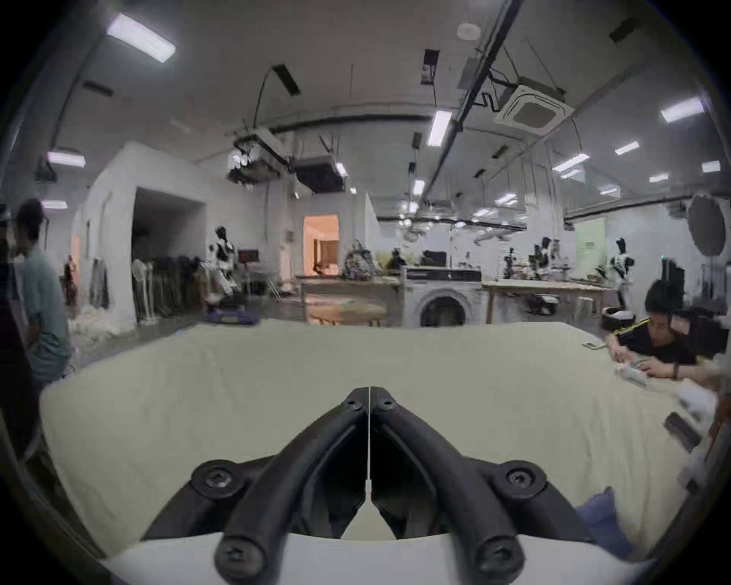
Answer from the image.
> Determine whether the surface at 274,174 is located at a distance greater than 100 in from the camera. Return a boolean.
True
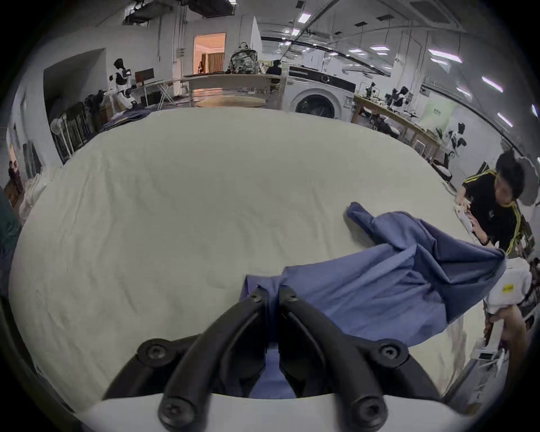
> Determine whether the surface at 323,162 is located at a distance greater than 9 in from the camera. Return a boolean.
True
